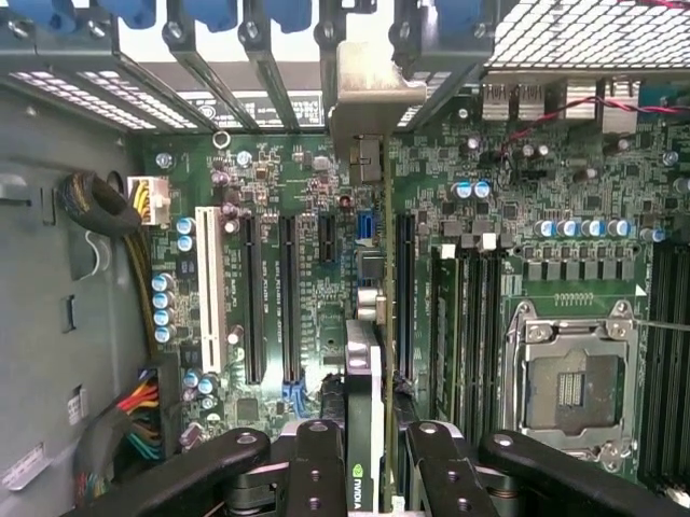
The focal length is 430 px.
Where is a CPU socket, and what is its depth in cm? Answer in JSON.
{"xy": [565, 388], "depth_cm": 23.7}
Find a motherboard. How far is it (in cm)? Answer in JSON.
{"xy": [270, 206], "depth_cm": 22.4}
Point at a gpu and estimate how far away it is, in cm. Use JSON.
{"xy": [364, 362], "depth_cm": 13.4}
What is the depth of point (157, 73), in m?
0.134
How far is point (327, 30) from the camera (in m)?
0.113
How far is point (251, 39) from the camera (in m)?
0.112
